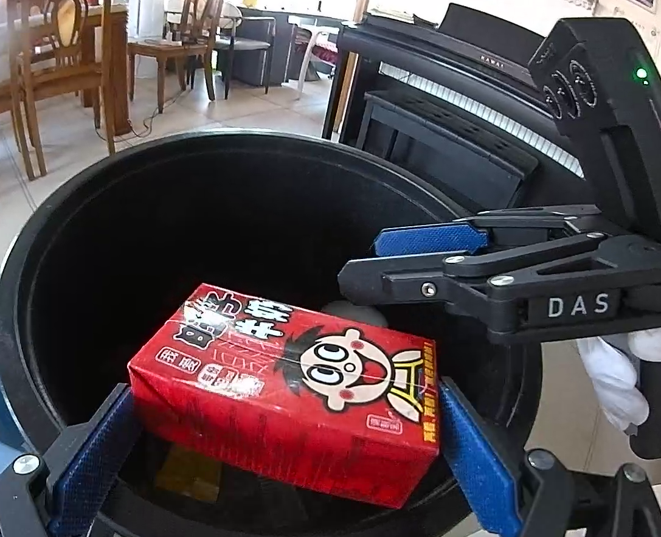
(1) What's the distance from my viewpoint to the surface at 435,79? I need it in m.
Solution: ~1.366m
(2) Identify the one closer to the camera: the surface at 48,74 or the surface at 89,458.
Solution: the surface at 89,458
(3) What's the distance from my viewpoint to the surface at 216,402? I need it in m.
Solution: ~0.092m
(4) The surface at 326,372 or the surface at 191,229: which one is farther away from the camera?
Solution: the surface at 191,229
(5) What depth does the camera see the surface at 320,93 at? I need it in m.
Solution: ~3.148m
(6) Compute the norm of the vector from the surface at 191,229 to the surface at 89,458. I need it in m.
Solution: ~0.197m
